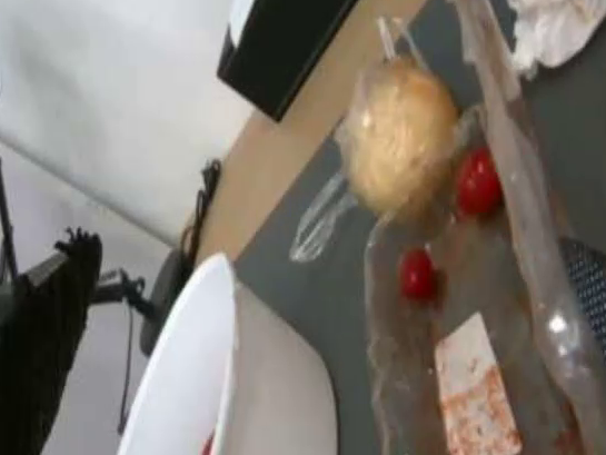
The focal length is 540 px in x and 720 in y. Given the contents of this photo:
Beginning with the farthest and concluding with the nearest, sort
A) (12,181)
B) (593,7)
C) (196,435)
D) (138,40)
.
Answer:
1. (12,181)
2. (138,40)
3. (196,435)
4. (593,7)

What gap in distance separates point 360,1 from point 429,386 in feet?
1.327

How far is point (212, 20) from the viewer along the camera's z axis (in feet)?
2.648

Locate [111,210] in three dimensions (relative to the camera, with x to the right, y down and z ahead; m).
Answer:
(-0.379, -0.025, 1.061)

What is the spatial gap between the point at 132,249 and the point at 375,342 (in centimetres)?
87.4

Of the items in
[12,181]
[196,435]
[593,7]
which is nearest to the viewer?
[593,7]

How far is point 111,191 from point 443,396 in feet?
2.979

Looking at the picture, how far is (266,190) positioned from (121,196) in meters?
0.496

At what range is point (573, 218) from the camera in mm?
249

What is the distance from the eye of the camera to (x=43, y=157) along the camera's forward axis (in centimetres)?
101.6

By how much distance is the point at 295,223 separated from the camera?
21.33 inches

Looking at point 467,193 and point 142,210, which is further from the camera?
point 142,210

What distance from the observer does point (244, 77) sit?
682 millimetres

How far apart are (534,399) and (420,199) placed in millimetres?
131

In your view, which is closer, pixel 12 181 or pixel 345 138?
pixel 345 138

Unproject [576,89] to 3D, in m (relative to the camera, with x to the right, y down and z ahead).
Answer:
(0.137, -0.051, 0.275)

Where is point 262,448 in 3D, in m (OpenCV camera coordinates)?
(-0.022, 0.093, 0.299)

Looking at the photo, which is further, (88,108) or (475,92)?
(88,108)

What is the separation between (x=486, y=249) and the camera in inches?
11.58

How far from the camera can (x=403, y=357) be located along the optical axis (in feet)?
0.978

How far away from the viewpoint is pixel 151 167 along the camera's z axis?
3.297ft

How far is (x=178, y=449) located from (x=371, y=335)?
23.9 centimetres

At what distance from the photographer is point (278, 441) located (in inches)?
12.17
